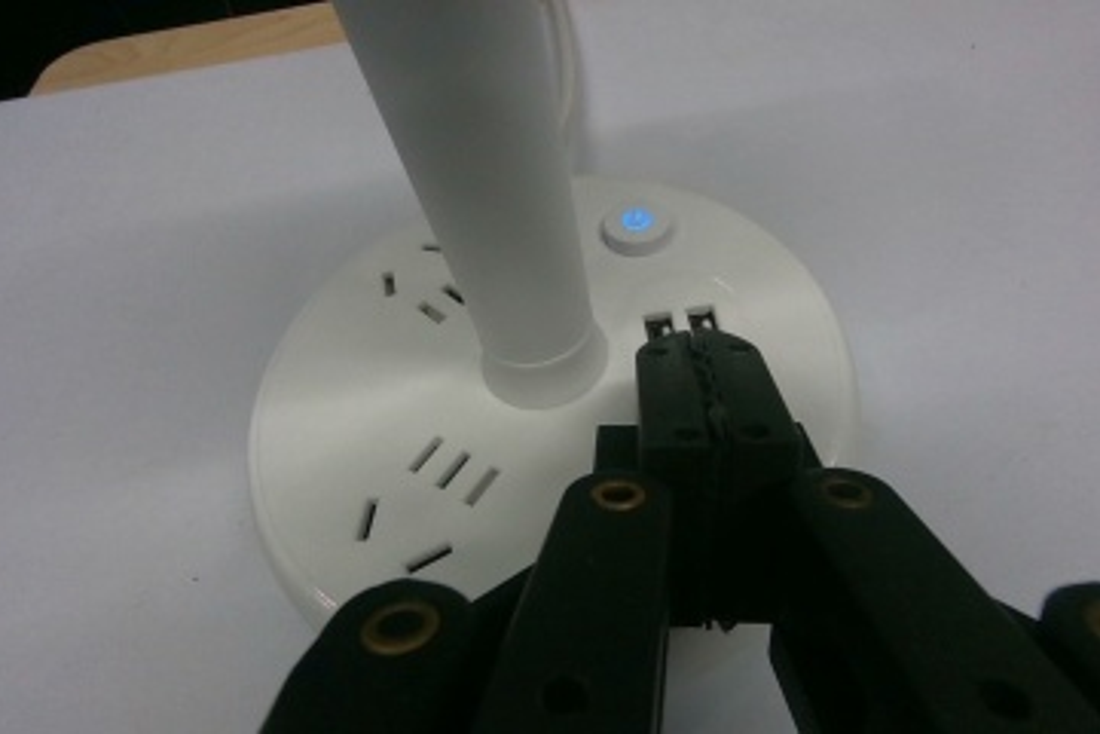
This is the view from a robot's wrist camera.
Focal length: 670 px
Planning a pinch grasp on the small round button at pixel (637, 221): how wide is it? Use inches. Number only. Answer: 0.6
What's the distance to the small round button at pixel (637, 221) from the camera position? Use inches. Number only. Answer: 5.8
